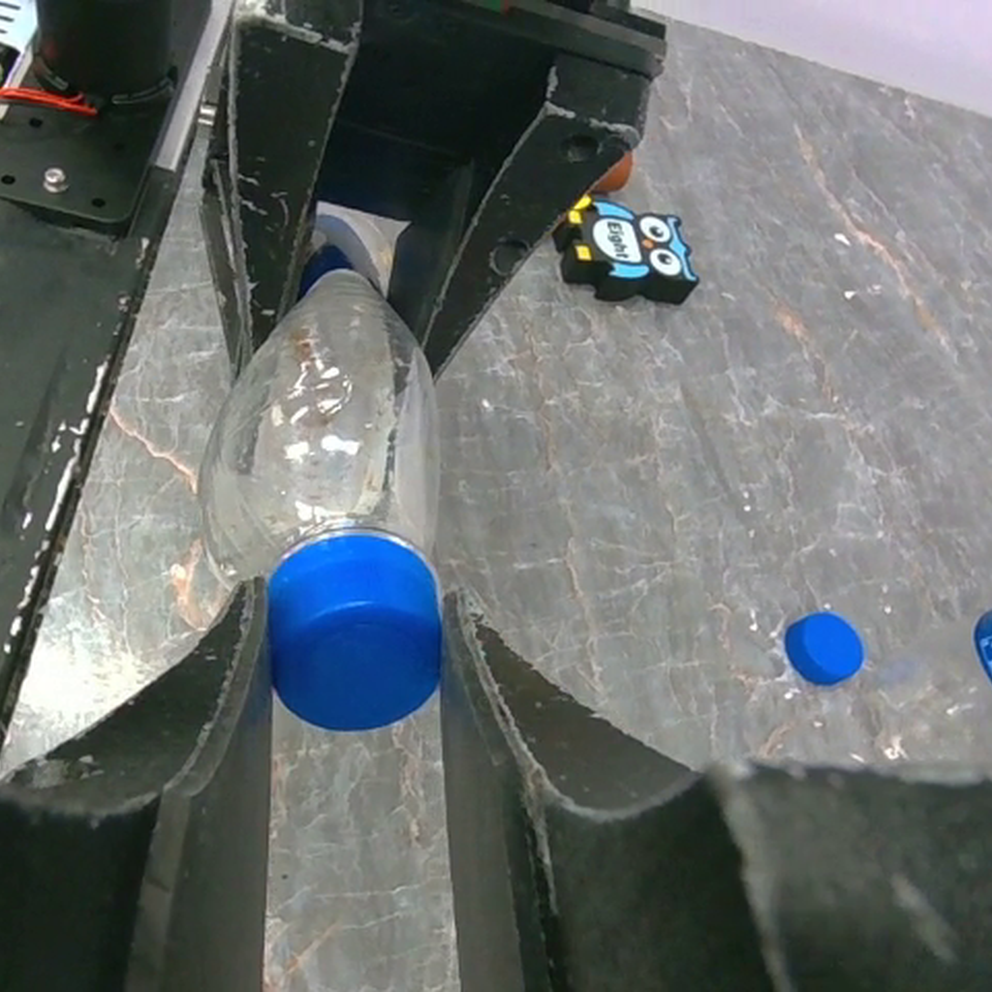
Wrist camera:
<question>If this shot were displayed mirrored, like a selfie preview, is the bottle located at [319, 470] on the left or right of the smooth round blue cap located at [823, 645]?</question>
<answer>right</answer>
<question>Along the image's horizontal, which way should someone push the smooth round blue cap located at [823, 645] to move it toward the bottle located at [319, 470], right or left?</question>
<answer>left</answer>
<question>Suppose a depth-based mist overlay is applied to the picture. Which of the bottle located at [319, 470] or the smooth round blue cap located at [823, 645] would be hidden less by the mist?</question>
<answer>the bottle</answer>
